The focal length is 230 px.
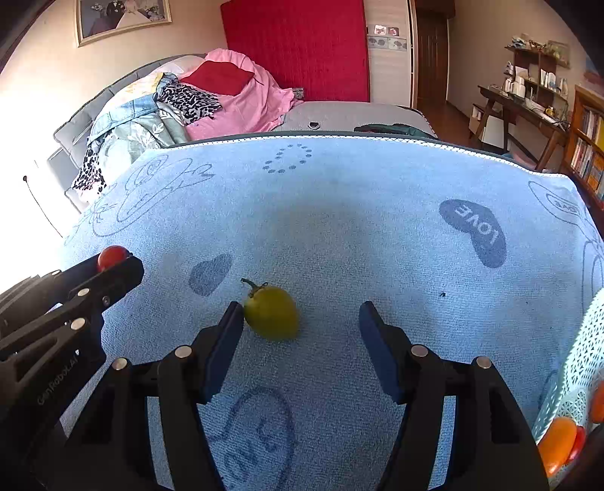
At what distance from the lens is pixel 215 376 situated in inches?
2.69

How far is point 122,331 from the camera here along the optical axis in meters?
0.129

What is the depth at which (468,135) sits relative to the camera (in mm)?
2088

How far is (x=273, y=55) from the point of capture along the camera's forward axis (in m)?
2.089

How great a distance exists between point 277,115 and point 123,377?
173.4cm

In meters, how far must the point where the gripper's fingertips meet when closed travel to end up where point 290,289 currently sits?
0.018

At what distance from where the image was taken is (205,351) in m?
0.073

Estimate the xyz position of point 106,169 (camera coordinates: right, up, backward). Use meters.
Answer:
(-0.743, 0.301, -0.628)

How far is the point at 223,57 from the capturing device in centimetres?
132.1

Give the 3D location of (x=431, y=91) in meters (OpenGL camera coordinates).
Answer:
(2.701, 3.201, -3.367)

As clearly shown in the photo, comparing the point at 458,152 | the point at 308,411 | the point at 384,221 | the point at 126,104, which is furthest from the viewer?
the point at 126,104

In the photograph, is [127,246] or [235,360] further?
[127,246]

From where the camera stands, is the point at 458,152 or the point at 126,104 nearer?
the point at 458,152

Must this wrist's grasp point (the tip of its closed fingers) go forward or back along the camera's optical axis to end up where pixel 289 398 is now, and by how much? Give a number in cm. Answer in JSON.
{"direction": "back", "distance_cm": 2.9}

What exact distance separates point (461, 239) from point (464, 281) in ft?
0.129

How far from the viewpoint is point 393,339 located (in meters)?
0.079

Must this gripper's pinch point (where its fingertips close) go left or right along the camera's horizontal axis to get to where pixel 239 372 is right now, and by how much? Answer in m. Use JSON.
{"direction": "left", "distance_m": 0.034}

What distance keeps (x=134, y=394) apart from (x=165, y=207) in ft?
0.683

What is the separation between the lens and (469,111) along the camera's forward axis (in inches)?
96.40

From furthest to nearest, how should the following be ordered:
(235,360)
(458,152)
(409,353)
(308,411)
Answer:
1. (458,152)
2. (235,360)
3. (308,411)
4. (409,353)

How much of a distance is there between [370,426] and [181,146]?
45.6cm

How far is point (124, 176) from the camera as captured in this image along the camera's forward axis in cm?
30.4

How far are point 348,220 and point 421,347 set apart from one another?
4.68 inches

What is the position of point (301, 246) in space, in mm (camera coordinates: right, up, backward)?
(1, 1, -164)

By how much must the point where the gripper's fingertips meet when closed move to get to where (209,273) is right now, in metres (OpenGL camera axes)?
(-0.065, 0.018, -0.027)

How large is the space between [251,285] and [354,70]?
9.319 ft

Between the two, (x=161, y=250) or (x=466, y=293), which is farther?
(x=161, y=250)
